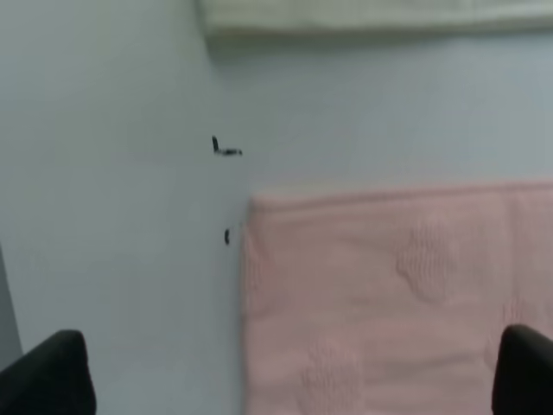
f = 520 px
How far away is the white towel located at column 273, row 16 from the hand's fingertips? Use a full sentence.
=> From the end effector fingertips to the white towel located at column 273, row 16 it is 14.4 cm.
